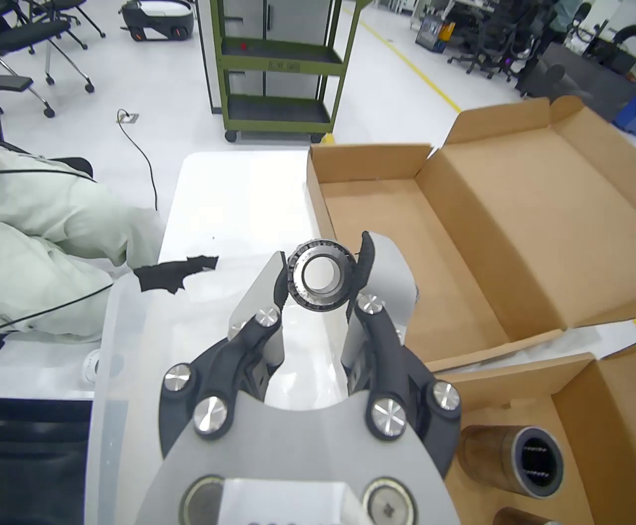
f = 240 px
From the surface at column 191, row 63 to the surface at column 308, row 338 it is 273.0cm.
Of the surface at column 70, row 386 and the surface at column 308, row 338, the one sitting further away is the surface at column 70, row 386.
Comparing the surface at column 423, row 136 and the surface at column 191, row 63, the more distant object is the surface at column 191, row 63.
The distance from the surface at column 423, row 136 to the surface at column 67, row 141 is 228.4cm.
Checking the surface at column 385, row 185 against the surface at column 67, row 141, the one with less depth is the surface at column 385, row 185.
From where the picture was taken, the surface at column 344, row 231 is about 34.8cm away.
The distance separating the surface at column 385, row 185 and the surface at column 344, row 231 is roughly 13.6cm.
